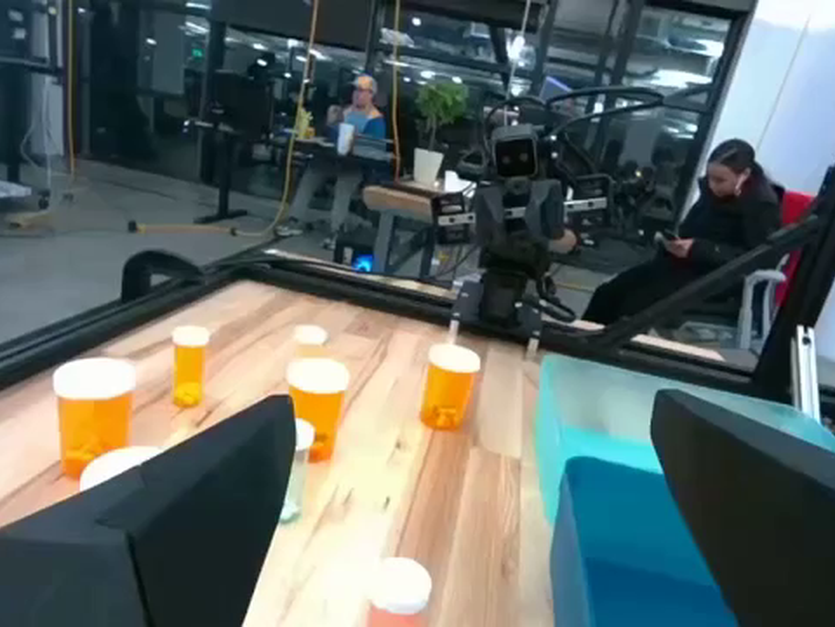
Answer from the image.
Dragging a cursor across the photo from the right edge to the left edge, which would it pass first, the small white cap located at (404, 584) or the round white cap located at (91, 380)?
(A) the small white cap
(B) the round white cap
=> (A)
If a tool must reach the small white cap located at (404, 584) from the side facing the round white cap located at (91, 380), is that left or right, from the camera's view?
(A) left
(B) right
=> (A)
